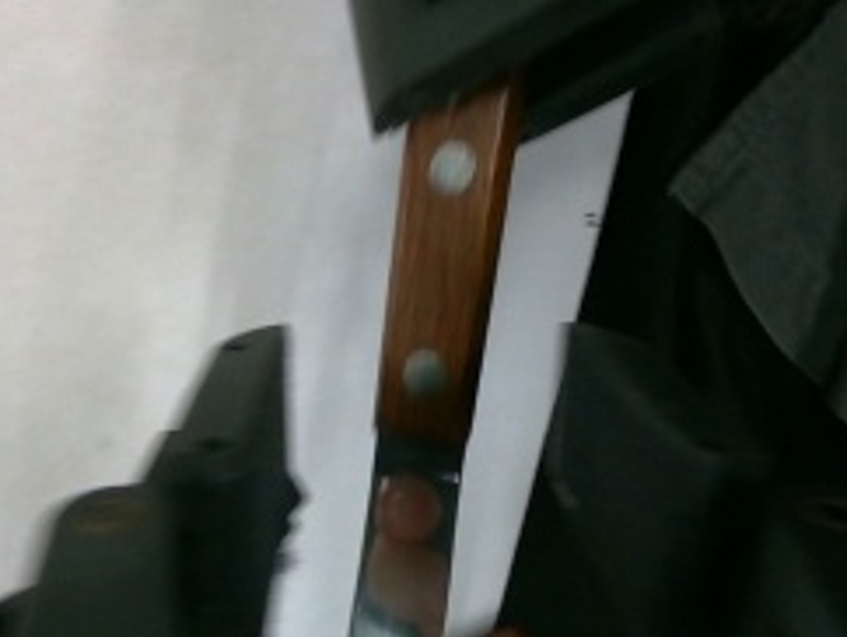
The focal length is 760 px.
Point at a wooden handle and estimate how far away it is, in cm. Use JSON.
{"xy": [463, 138], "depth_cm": 8.5}
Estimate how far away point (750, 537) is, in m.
0.067
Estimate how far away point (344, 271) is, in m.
0.149
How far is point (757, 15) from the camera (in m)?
0.095
